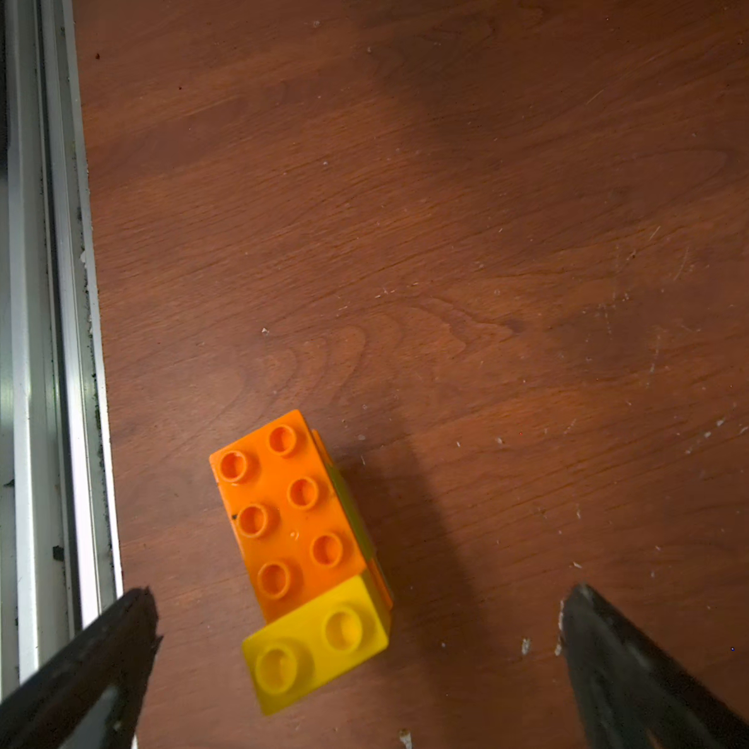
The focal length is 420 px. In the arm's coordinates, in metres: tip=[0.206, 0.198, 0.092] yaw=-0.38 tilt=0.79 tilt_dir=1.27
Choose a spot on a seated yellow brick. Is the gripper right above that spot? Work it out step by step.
Seated yellow brick: at (315, 642)
Going straight down, the gripper lands at: (367, 603)
Error right in the image ~ -0.013 m
Error up in the image ~ -0.008 m
Image right, in the arm's axes = (cos(yaw), sin(yaw)) = (cos(-0.38), sin(-0.38)) = (0.929, -0.371)
Image up, in the arm's axes = (-sin(yaw), cos(yaw)) = (0.371, 0.929)
Move = error right * image right + error up * image up = -0.013 * (0.929, -0.371) + (-0.008) * (0.371, 0.929) = (-0.015, -0.003) m
Goal = tip + move = (0.206, 0.198) + (-0.015, -0.003) = (0.191, 0.195) m
Distance to move = sqrt((-0.015)**2 + (-0.003)**2) = 0.015 m
Lined up (within 0.02 m)? 0.015 < 0.02, so yes
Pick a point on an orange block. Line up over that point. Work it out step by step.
Orange block: at (303, 545)
Going straight down, the gripper lands at: (367, 603)
Error right in the image ~ -0.019 m
Error up in the image ~ 0.013 m
Image right, in the arm's axes = (cos(yaw), sin(yaw)) = (cos(-0.38), sin(-0.38)) = (0.929, -0.371)
Image up, in the arm's axes = (-sin(yaw), cos(yaw)) = (0.371, 0.929)
Move = error right * image right + error up * image up = -0.019 * (0.929, -0.371) + 0.013 * (0.371, 0.929) = (-0.013, 0.019) m
Goal = tip + move = (0.206, 0.198) + (-0.013, 0.019) = (0.193, 0.217) m
Distance to move = sqrt((-0.013)**2 + 0.019**2) = 0.023 m
Lined up already (within 0.02 m)? 0.023 >= 0.02, so no
